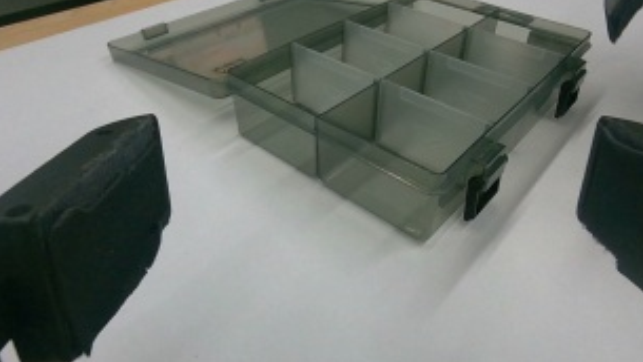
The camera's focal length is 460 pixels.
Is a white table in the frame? Yes.
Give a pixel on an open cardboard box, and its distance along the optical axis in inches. The camera can't see the open cardboard box from here.
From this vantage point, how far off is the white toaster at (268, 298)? I can't see the white toaster here.
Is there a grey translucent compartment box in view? Yes.
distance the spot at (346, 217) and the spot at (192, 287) 2.9 inches.
